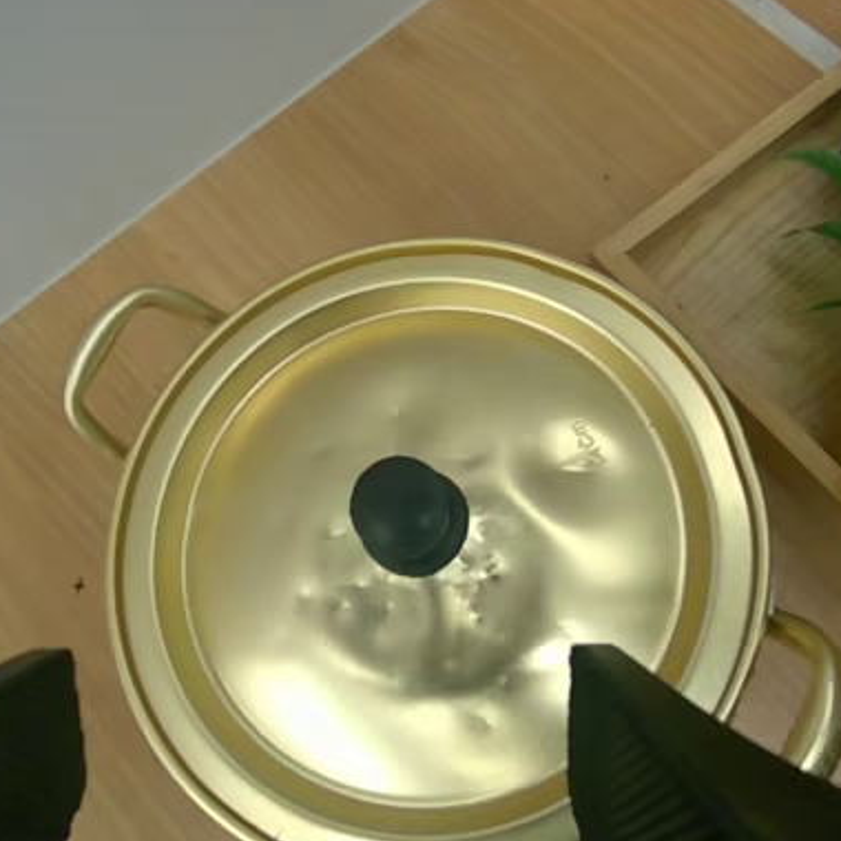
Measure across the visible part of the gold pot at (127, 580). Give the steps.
Real span ≈ 17.0 cm
Opposite edges: (184, 792), (674, 330)
Span in the image = √((674 - 184)² + (792 - 330)²) = 673 px
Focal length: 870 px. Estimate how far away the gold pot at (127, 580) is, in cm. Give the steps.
Distance = focal length × real span / span in the image = 870 × 17.0 / 673 = 22.0 cm
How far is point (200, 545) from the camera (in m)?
0.238
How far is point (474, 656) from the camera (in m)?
0.210
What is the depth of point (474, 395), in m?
0.232
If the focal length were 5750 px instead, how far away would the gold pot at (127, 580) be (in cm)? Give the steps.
Distance = focal length × real span / span in the image = 5750 × 17.0 / 673 = 145.2 cm
